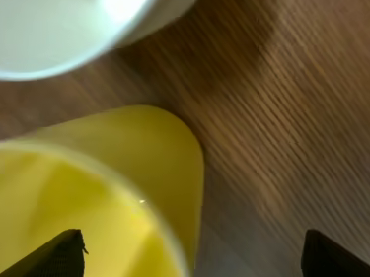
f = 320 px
Measured from the camera, the yellow cup @ (76, 211) is 145mm away.
The vector from the spot at (169, 46) to the spot at (325, 63) has a length of 68mm.
The distance between the camera and the spot at (365, 199) comes out to 145mm.
The spot at (271, 200) lies at roughly 156mm from the camera.
